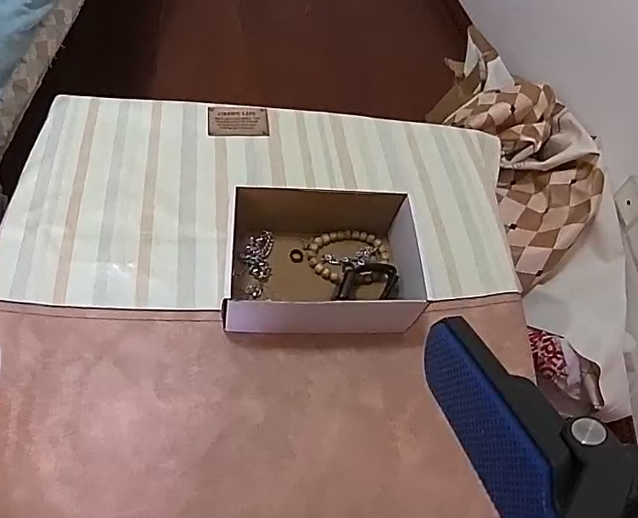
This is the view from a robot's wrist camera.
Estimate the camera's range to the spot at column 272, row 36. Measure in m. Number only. 1.447
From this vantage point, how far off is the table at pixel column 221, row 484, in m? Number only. 0.412
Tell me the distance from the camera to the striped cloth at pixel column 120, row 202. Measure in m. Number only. 0.536
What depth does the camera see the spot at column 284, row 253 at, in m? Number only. 0.540
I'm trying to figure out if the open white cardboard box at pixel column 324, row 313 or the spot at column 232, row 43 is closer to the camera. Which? open white cardboard box at pixel column 324, row 313
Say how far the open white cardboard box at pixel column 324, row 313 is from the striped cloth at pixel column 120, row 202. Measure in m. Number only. 0.256
